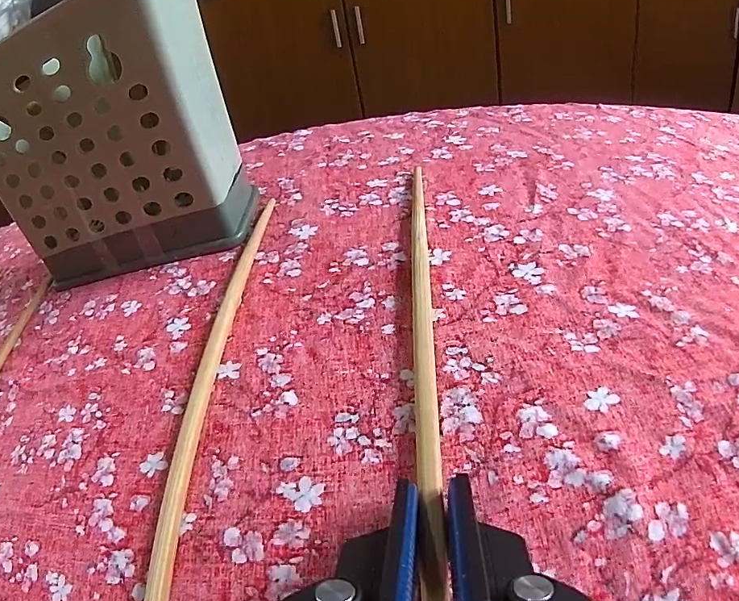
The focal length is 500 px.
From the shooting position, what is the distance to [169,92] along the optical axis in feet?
0.608

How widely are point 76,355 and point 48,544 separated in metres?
0.096

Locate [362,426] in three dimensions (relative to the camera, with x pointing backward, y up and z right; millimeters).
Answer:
(-148, -38, -3)

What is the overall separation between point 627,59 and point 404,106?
0.667 m

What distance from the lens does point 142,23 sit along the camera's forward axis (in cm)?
16.1

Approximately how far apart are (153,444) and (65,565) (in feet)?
0.180

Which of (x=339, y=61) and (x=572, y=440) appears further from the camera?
(x=339, y=61)

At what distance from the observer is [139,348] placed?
19.7 centimetres

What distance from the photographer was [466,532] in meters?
0.089

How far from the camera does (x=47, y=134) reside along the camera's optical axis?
0.190 m

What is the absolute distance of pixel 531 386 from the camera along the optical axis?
5.75 inches

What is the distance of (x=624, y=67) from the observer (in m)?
1.204

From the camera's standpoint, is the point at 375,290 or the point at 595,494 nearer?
the point at 595,494

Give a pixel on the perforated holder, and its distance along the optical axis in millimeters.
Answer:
[112,146], 200 millimeters

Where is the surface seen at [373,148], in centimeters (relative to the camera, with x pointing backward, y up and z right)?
(-29.5, 9.3, 0.1)

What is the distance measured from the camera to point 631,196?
220mm

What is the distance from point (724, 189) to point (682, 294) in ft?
0.347

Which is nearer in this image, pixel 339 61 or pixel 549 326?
pixel 549 326
